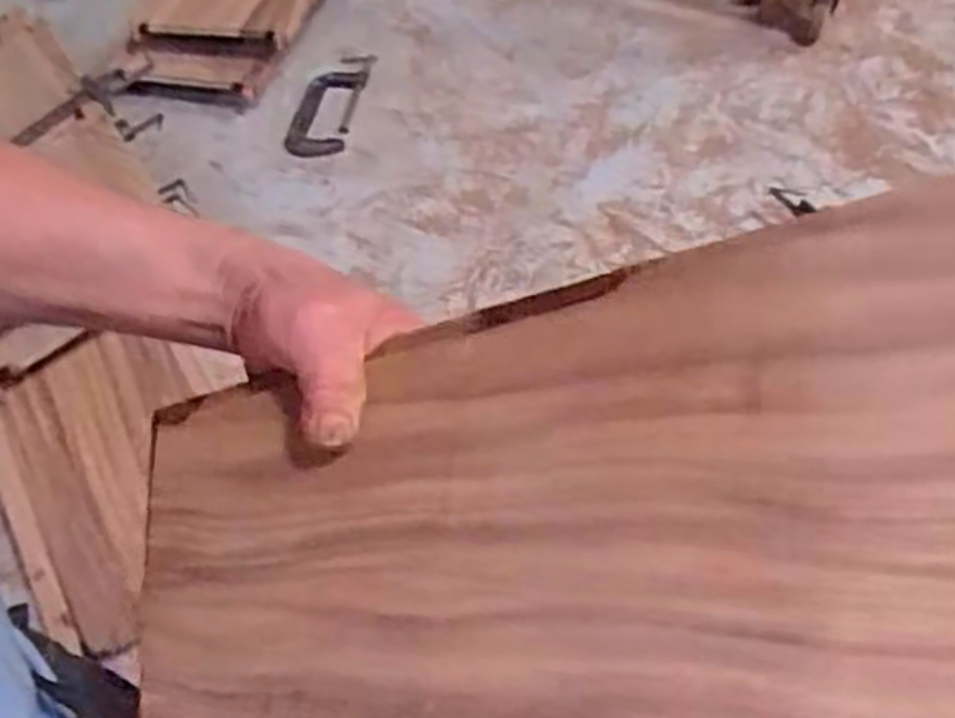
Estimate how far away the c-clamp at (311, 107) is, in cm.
190.3
